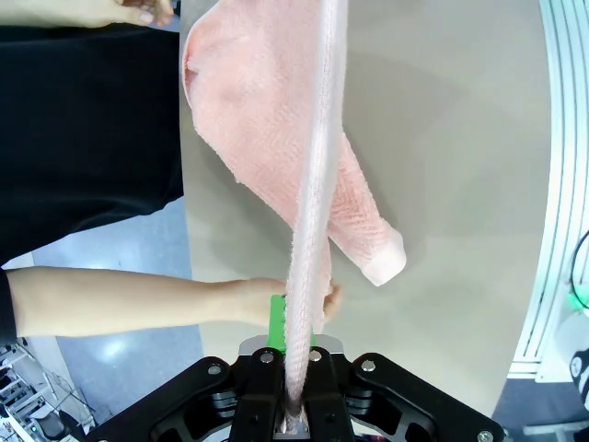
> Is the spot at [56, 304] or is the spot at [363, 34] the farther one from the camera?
The spot at [363, 34] sits farther back.
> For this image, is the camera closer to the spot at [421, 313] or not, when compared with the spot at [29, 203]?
no
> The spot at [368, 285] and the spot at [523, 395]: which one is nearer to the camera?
Should be the spot at [368, 285].
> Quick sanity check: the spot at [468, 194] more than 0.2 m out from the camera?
yes
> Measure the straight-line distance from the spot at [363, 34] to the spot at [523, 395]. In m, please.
Approximately 1.826 m.
